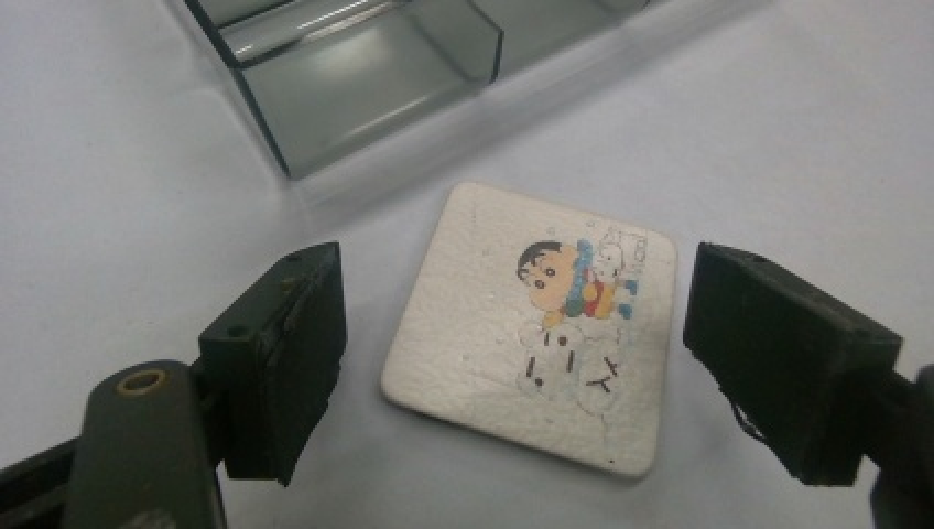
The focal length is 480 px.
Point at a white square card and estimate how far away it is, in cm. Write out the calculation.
Position in the image: (534, 329)
Opposite edges: (414, 286), (663, 361)
Size in the image = √((663 − 414)² + (361 − 286)²) = 260 px
Physical size ≈ 5.8 cm
Depth = focal length × physical size / size in the image = 480 × 5.8 / 260 = 10.7 cm
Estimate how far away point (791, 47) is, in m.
0.158
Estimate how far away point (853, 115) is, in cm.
14.6
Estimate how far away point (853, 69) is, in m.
0.155
